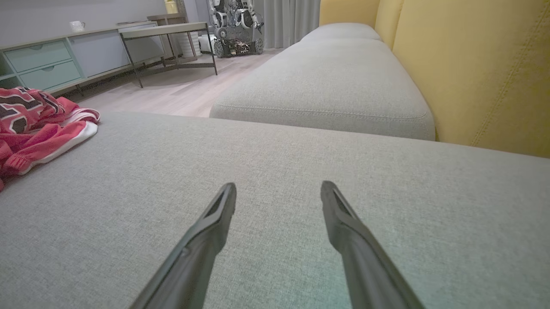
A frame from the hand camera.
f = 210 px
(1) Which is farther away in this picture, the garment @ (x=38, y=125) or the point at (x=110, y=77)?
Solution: The point at (x=110, y=77).
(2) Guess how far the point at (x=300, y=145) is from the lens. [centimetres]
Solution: 27.9 cm.
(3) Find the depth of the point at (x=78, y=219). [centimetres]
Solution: 19.3 cm.
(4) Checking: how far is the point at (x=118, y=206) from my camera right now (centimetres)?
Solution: 20.2 cm.
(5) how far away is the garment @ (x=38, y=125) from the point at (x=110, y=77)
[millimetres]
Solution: 2825 mm.
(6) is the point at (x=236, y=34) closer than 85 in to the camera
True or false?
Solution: False.
